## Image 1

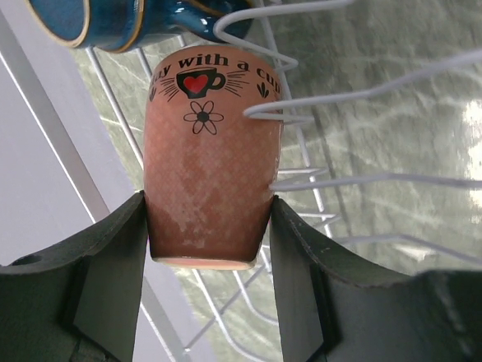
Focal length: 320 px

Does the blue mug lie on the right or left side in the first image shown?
left
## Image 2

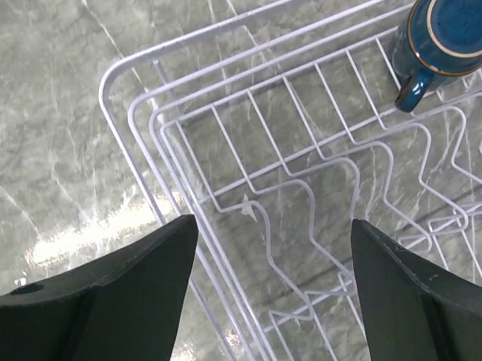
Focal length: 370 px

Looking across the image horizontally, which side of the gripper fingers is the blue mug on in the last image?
right
